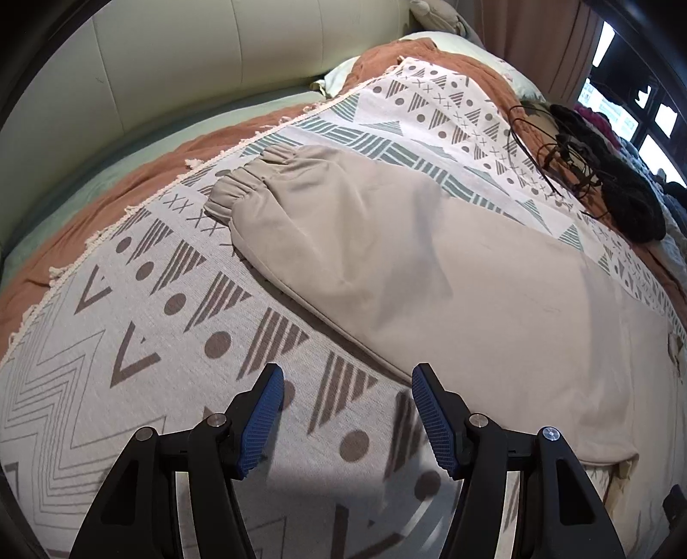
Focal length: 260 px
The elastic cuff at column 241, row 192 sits 18.8 cm from the camera.
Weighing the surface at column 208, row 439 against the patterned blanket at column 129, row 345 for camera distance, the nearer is the surface at column 208, row 439.
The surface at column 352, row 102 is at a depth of 33.8 cm.
